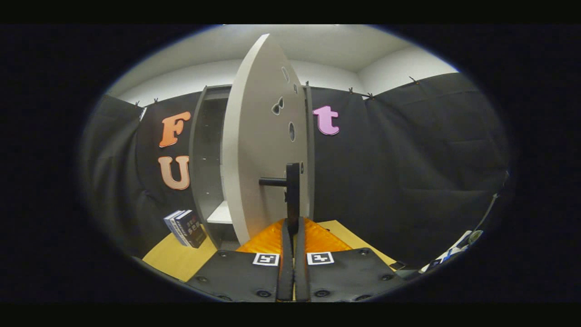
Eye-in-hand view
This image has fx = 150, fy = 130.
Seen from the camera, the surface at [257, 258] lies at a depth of 6.4 centimeters.
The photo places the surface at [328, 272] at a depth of 5.2 centimeters.
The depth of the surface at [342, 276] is 4.7 centimeters.
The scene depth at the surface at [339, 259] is 6.1 centimeters.
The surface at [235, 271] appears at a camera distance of 5.1 centimeters.
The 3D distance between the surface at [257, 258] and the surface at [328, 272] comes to 3.8 centimeters.
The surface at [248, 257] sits 6.4 centimeters from the camera.
